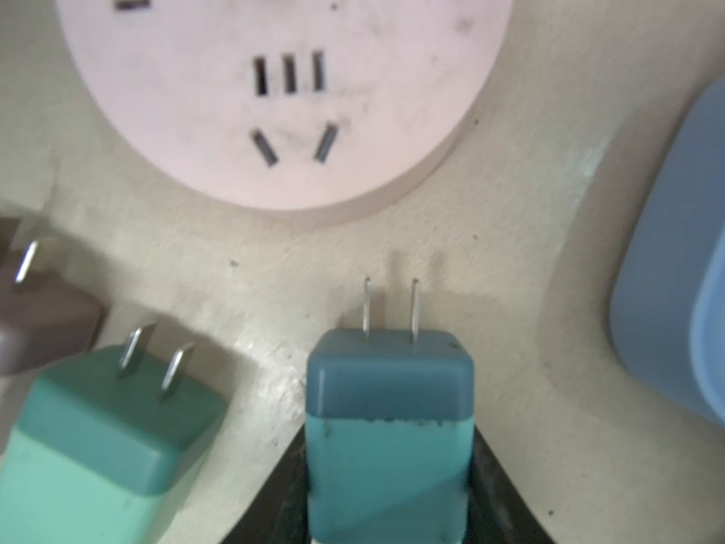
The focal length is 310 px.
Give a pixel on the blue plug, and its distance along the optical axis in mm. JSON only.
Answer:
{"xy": [389, 376], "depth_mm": 72}

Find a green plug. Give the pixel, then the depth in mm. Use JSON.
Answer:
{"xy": [97, 424], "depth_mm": 80}

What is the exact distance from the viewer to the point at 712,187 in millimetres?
66

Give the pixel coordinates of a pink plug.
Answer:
(13,320)

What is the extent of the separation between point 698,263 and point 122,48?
0.136 metres

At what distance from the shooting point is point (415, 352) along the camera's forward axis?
76 millimetres

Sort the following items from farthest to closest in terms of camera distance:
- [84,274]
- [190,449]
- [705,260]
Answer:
[84,274] → [190,449] → [705,260]

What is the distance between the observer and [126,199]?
0.103 m

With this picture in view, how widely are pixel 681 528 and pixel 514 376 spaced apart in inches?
2.88

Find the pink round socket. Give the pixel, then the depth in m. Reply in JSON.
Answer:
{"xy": [286, 94], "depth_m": 0.068}

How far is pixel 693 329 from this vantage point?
6.2cm

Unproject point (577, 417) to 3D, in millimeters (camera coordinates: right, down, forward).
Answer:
(70, 44, 94)

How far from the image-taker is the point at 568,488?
0.314 ft

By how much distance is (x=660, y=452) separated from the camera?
0.302 feet

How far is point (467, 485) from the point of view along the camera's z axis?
73mm

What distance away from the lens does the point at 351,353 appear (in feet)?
0.248

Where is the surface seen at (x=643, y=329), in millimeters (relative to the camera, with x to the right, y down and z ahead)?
(75, 14, 76)

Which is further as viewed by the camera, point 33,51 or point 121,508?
point 33,51

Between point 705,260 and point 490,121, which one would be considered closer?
point 705,260

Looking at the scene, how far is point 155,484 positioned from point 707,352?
13.2 centimetres

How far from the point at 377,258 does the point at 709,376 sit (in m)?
0.084
